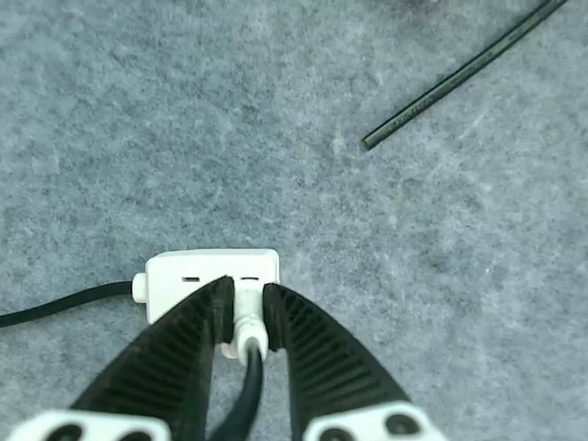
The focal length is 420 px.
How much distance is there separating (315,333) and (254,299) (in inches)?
1.17

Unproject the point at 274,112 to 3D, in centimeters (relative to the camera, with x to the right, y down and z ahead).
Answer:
(-0.6, -4.7, 18.9)

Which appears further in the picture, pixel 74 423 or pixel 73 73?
pixel 73 73

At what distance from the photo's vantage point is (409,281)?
184mm

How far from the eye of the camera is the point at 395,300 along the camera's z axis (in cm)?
18.5

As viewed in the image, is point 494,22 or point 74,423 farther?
point 494,22

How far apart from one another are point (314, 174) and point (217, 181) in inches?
1.79

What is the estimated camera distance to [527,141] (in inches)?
6.93

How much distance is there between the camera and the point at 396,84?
18.2 centimetres

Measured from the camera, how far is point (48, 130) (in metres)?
0.20

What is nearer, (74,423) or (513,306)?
(74,423)

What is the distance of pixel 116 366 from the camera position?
8.8 centimetres

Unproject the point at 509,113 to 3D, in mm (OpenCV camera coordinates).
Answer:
(94, -44, 177)

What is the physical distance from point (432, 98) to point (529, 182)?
54 millimetres

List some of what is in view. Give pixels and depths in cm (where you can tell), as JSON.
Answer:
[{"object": "white outlet socket", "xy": [212, 268]}, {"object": "white two-prong plug", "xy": [249, 333], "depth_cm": 11.5}]

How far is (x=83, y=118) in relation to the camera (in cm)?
20.1

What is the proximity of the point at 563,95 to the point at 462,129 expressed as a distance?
0.04 metres

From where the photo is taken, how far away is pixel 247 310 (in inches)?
4.92
